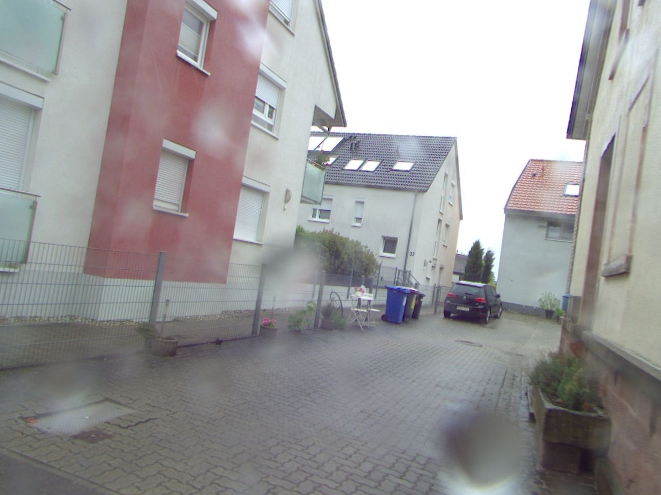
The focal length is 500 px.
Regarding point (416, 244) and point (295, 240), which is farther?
point (416, 244)

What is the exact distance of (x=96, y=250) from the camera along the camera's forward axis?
884 cm

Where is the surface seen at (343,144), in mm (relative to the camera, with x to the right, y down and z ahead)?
(890, -6577, 33254)

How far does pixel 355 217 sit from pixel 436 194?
4.91 m

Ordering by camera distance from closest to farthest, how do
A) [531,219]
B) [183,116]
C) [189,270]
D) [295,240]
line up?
[183,116]
[189,270]
[295,240]
[531,219]

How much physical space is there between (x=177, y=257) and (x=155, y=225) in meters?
0.85

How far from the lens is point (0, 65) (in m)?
7.34

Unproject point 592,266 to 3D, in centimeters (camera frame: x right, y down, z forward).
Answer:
(407, 28, 751)

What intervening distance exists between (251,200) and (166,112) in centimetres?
408

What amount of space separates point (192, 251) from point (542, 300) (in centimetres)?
2222

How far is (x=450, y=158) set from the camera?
101ft

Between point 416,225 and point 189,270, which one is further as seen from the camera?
point 416,225

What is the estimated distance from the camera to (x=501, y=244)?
2913 cm

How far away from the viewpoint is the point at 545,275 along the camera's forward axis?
27921 mm

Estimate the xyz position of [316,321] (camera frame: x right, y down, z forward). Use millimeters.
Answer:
(-306, 1607, 11216)

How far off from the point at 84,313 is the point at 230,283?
13.6ft

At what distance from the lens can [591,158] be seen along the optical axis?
967 centimetres

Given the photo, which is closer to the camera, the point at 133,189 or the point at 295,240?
the point at 133,189

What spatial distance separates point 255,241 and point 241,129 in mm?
3053

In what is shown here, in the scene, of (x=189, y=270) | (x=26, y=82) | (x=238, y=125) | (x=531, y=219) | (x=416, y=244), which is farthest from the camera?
(x=531, y=219)

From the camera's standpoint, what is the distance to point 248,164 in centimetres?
1268

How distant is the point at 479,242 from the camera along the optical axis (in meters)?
37.3

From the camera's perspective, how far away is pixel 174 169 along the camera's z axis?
999 cm
